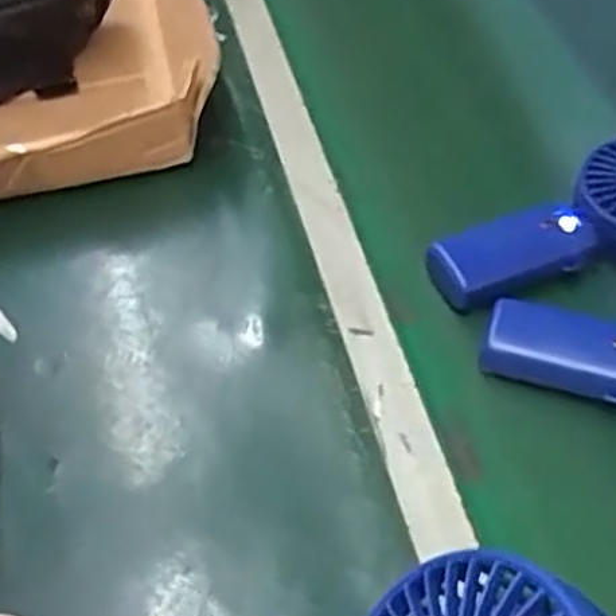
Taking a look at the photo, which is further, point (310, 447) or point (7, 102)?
point (7, 102)

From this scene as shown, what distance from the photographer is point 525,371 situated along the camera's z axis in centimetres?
46.5

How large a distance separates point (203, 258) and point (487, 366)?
17.8 centimetres

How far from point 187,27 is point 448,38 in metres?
0.249

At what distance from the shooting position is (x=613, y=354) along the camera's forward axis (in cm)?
45.4

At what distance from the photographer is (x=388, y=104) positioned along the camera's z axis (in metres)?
0.734

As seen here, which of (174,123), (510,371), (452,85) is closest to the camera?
(510,371)

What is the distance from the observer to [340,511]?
1.304 feet

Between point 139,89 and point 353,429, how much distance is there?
31.1cm

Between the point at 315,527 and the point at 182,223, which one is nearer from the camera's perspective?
the point at 315,527

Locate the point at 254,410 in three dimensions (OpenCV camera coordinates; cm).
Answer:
(-2.8, 5.3, 44.3)

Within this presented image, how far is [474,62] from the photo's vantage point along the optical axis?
2.369 feet

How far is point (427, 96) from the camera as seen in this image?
722mm

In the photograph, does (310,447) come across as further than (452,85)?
No

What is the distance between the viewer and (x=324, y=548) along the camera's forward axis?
389mm

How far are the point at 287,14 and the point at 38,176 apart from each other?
0.367 meters

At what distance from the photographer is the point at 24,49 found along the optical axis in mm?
593

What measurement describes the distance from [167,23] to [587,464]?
1.398ft

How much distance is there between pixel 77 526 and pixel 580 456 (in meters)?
0.259

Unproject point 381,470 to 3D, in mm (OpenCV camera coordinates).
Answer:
(36, 79, 417)

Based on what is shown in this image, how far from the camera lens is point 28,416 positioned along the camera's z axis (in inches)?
17.32

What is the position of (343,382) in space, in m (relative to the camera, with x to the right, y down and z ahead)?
(0.018, 0.039, 0.452)

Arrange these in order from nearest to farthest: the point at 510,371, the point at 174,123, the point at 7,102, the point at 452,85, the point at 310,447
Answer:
the point at 310,447 < the point at 510,371 < the point at 174,123 < the point at 7,102 < the point at 452,85
